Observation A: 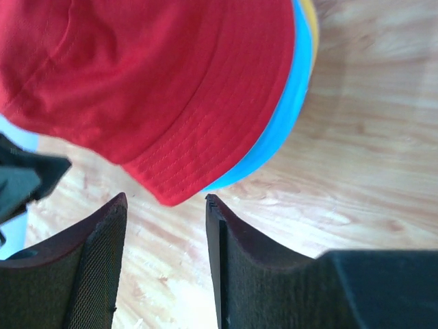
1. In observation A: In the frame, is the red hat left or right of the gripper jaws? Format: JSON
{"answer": "left"}
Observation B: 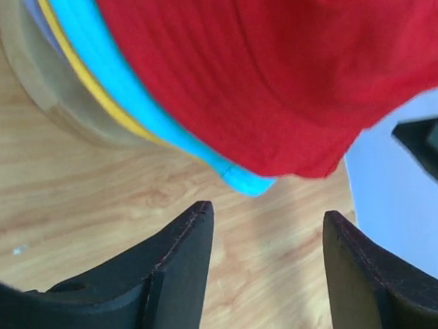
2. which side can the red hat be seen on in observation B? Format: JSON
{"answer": "right"}
